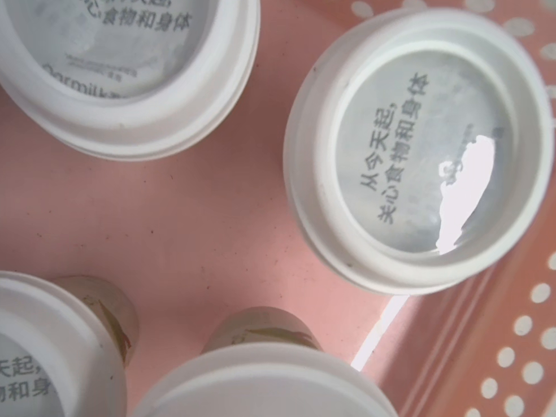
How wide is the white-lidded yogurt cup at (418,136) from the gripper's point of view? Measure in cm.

7.1 centimeters

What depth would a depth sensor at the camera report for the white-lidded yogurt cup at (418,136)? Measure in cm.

10.5 centimeters

